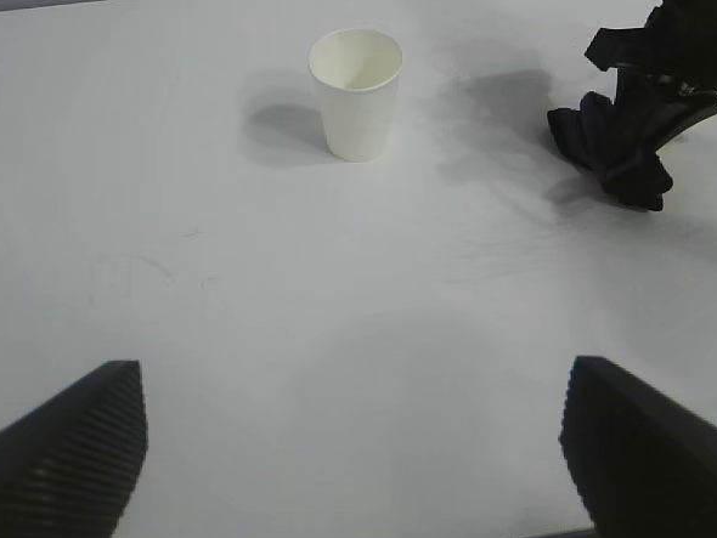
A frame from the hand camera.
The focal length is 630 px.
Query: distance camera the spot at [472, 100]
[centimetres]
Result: ~54.9cm
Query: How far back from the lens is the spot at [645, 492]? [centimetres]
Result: ~9.6cm
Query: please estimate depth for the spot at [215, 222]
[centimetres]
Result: ~47.1cm
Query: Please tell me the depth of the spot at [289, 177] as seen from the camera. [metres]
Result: ~0.497m
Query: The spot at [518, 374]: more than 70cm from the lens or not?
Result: no
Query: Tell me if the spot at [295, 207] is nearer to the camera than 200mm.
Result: no
